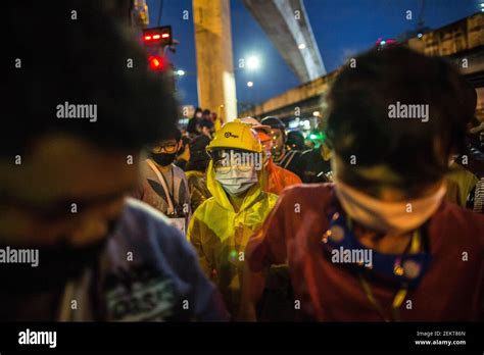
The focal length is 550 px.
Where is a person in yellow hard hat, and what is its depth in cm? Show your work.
Position in the image: (230, 208)
Edge pixels: (230, 310), (240, 122)
Apparent span = sqrt((240 - 230)^2 + (310 - 122)^2) = 188 px
Physical span: about 87.0 cm
Distance = focal length * physical span / apparent span = 550 * 87.0 / 188 = 254.5 cm
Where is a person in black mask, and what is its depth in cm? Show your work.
Position in the image: (166, 182)
Edge pixels: (166, 134), (183, 232)
Apparent span = sqrt((183 - 166)^2 + (232 - 134)^2) = 99 px
Physical span: about 52.3 cm
Distance = focal length * physical span / apparent span = 550 * 52.3 / 99 = 290.6 cm
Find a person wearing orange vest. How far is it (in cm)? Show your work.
Position in the image: (271, 167)
Edge pixels: (251, 117), (283, 189)
Apparent span = sqrt((283 - 251)^2 + (189 - 117)^2) = 79 px
Physical span: about 43.2 cm
Distance = focal length * physical span / apparent span = 550 * 43.2 / 79 = 300.8 cm
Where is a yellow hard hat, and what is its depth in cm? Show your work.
Position in the image: (236, 138)
Edge pixels: (214, 137), (258, 139)
Apparent span = sqrt((258 - 214)^2 + (139 - 137)^2) = 44 px
Physical span: about 20.4 cm
Distance = focal length * physical span / apparent span = 550 * 20.4 / 44 = 255.0 cm
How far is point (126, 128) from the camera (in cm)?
156.6
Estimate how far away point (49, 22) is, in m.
1.524
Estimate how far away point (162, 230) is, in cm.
172.7
